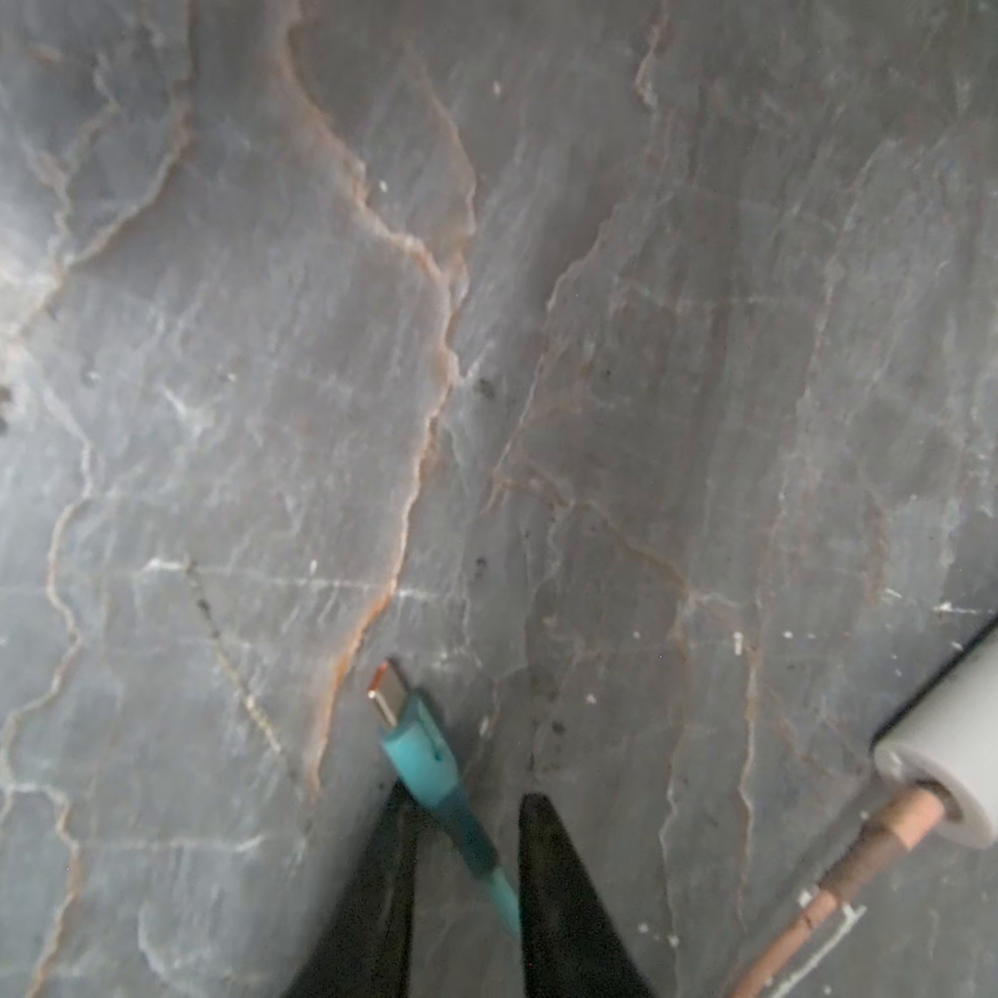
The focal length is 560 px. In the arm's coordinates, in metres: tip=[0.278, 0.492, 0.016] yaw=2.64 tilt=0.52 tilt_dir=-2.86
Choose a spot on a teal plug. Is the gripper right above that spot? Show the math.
Teal plug: pixel (412, 739)
Spot straight below the gripper: (474, 812)
Offset right in the picture ≈ -0.012 m
Offset up in the picture ≈ 0.017 m
Picture right, in the arm's axes = (cos(yaw), sin(yaw)) = (cos(2.64), sin(2.64)) = (-0.877, 0.481)
Picture up, in the arm's axes = (-sin(yaw), cos(yaw)) = (-0.481, -0.877)
Move = offset right × picture right + offset up × picture up = -0.012 × (-0.877, 0.481) + 0.017 × (-0.481, -0.877) = (0.002, -0.021) m
Goal = tip + move = (0.278, 0.492) + (0.002, -0.021) = (0.280, 0.471) m
Length of the move = √(0.002² + (-0.021)²) = 0.021 m
Lined up (within 0.02 m)? 0.021 ≥ 0.02, so no
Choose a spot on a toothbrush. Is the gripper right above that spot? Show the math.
Toothbrush: pixel (995, 729)
Spot straight below the gripper: (474, 812)
Offset right in the picture ≈ 0.109 m
Offset up in the picture ≈ 0.004 m
Picture right, in the arm's axes = (cos(yaw), sin(yaw)) = (cos(2.64), sin(2.64)) = (-0.877, 0.481)
Picture up, in the arm's axes = (-sin(yaw), cos(yaw)) = (-0.481, -0.877)
Move = offset right × picture right + offset up × picture up = 0.109 × (-0.877, 0.481) + 0.004 × (-0.481, -0.877) = (-0.098, 0.049) m
Goal = tip + move = (0.278, 0.492) + (-0.098, 0.049) = (0.180, 0.541) m
Length of the move = √((-0.098)² + 0.049²) = 0.110 m
Lined up (within 0.02 m)? 0.110 ≥ 0.02, so no
